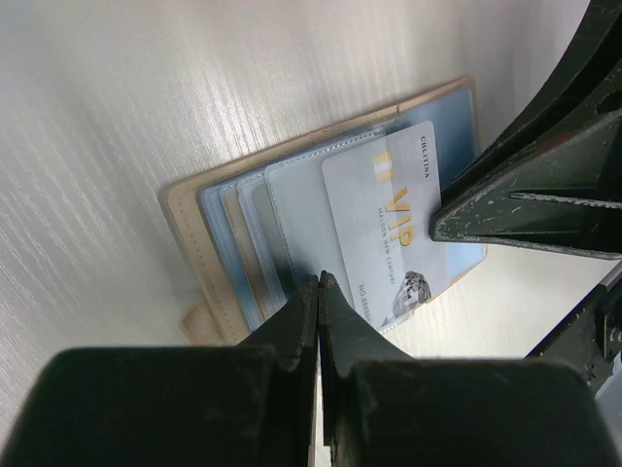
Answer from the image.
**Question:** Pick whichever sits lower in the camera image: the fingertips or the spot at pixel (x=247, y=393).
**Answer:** the spot at pixel (x=247, y=393)

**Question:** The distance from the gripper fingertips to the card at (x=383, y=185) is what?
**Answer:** 4.9 centimetres

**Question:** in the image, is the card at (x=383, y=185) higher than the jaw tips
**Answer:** yes

